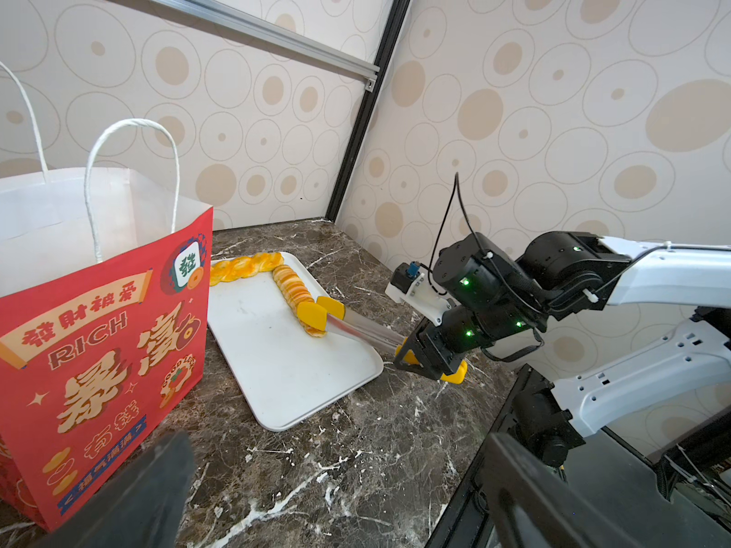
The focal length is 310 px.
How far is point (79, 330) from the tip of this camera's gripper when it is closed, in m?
0.23

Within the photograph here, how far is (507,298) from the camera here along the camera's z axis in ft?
1.17

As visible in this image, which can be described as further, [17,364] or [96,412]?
[96,412]

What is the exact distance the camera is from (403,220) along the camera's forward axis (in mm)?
954

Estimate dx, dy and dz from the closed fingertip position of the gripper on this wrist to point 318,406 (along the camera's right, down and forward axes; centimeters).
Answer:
(-6.8, 14.9, 39.3)

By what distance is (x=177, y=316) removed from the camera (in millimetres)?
306

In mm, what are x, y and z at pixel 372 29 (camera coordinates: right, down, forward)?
(13, -594, 798)

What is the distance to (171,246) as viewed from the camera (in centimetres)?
25.1

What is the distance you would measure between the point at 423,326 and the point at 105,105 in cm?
62.8

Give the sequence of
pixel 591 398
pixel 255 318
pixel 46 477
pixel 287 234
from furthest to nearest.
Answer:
pixel 287 234 → pixel 255 318 → pixel 591 398 → pixel 46 477

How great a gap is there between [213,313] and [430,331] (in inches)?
15.14

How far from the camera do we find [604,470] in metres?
0.63

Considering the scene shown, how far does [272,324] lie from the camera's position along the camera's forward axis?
1.894 feet

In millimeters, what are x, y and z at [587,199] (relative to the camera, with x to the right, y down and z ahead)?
(453, -144, 680)

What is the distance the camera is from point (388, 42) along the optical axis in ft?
2.74

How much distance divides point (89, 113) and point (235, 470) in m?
0.58

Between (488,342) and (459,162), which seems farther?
(459,162)

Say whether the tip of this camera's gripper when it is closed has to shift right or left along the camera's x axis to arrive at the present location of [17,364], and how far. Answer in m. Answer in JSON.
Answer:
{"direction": "left", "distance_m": 0.220}

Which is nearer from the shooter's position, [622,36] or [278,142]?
[622,36]

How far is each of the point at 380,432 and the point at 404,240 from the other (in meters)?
0.58

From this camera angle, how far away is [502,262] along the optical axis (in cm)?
34.1

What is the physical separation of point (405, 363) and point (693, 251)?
0.35 metres

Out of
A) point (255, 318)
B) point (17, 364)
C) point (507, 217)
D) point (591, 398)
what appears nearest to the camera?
point (17, 364)

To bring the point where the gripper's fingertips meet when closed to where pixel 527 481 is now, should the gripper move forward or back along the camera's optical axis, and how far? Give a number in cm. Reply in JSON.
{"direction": "back", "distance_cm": 1.8}

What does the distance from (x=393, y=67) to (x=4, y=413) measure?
985mm

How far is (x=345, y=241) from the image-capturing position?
3.147 feet

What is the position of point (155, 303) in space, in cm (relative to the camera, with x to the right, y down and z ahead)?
(-19.5, 2.6, 26.5)
